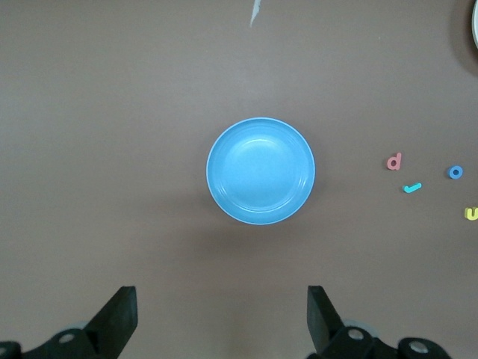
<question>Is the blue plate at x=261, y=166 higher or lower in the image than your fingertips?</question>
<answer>Higher</answer>
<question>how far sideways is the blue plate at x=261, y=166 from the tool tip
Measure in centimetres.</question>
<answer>4.8 cm to the right</answer>
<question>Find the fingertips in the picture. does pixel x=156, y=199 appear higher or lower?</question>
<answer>Higher</answer>
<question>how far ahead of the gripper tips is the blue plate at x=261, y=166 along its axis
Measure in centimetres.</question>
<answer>About 38.6 cm</answer>
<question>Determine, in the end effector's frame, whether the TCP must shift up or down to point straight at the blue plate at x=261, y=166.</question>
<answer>Up</answer>
